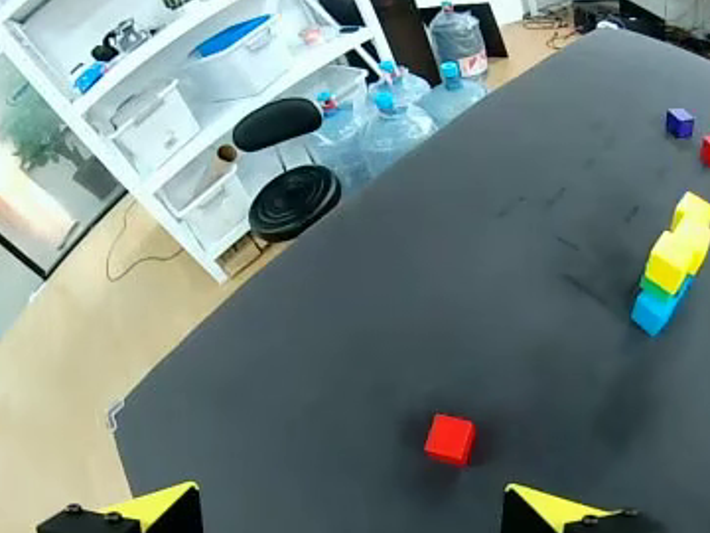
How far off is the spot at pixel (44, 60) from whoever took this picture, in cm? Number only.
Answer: 119.8
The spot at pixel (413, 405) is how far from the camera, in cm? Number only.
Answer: 34.2
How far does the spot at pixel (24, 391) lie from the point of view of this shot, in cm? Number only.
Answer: 194.0
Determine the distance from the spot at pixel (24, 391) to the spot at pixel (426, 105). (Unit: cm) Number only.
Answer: 274.5
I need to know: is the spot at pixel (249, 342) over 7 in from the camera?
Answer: yep
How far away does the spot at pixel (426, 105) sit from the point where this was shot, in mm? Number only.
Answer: 1407
